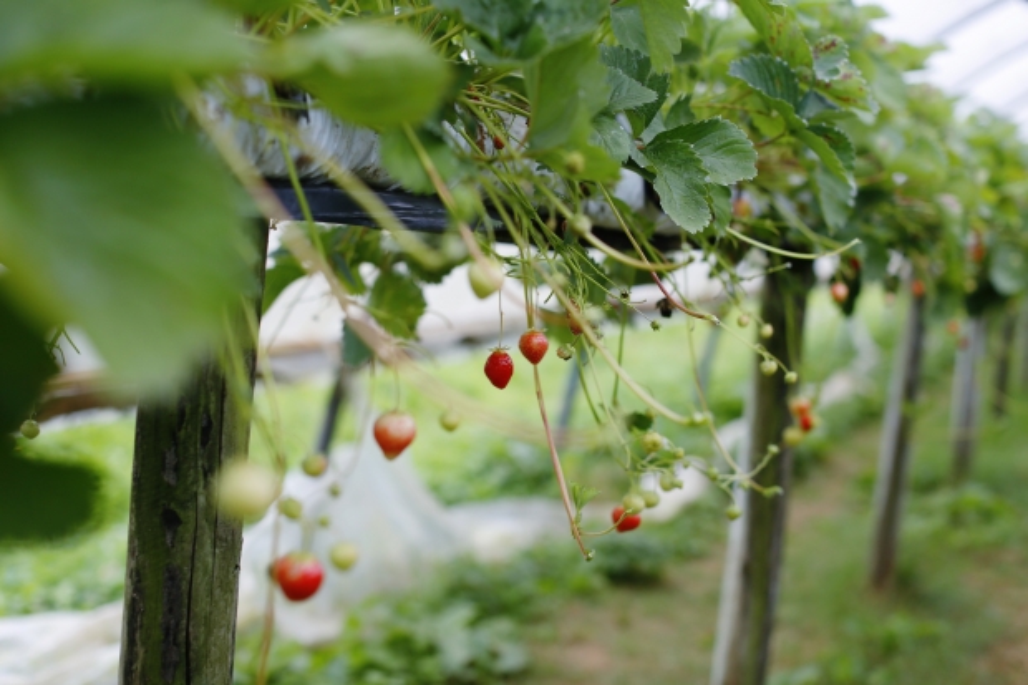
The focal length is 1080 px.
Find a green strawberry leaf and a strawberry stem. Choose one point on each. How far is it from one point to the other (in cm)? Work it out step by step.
Green strawberry leaf: at (717, 148), depth ≈ 75.3 cm
Strawberry stem: at (557, 468), depth ≈ 65.2 cm
Gap in the image plane ≈ 24.0 cm
Depth gap = 75.3 − 65.2 = 10.1 cm
Straight-line distance = √(gap in the image plane² + depth gap²) = √(24.0² + 10.1²) = 26.0 cm
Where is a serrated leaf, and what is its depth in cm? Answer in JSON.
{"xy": [365, 72], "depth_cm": 40.5}
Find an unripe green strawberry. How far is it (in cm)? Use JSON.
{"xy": [246, 490], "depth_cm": 46.0}
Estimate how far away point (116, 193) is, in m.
0.368
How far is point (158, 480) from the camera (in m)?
0.690
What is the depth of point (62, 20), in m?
0.358
